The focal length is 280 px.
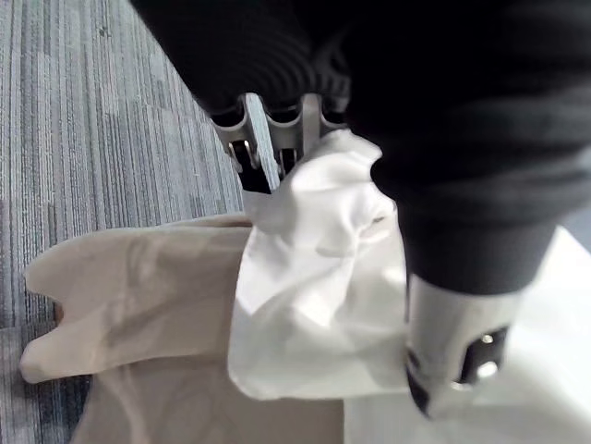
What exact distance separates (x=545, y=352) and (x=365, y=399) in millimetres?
87

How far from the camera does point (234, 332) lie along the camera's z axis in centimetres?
13.1

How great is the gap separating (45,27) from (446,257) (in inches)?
36.02

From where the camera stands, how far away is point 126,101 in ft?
2.249

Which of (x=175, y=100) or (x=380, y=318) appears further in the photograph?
(x=175, y=100)

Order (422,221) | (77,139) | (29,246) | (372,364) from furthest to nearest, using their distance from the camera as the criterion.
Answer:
(77,139), (29,246), (372,364), (422,221)

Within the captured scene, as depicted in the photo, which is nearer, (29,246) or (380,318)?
(380,318)

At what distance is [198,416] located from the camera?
0.187 m

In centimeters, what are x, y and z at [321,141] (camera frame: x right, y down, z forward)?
(0.9, -4.5, 14.0)

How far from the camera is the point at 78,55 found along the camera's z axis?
631mm

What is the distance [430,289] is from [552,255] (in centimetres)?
14.4

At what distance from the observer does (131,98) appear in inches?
27.46

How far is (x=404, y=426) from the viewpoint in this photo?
0.116m

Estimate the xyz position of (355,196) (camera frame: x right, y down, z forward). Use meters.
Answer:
(0.026, -0.017, 0.137)

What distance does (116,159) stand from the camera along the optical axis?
2.066 ft

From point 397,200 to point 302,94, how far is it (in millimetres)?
42

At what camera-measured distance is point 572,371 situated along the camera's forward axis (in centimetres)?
12.6

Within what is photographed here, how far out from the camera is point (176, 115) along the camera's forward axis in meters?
0.779

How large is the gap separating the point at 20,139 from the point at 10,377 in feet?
1.357

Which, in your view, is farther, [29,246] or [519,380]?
[29,246]

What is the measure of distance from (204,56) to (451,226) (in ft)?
0.229

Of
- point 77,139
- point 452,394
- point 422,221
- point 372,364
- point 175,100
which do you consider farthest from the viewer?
point 175,100

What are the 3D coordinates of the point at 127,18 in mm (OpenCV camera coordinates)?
(-475, -575, 753)
